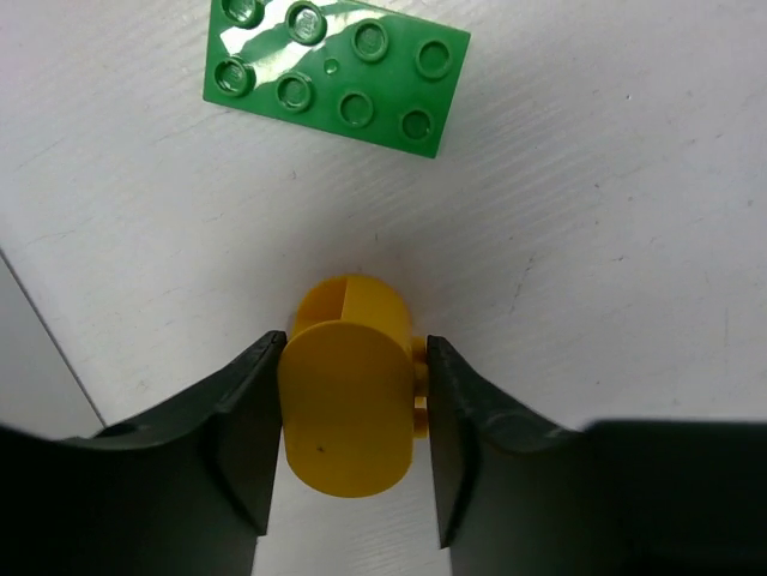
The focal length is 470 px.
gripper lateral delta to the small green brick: Left: 1 mm.
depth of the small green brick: 119 mm.
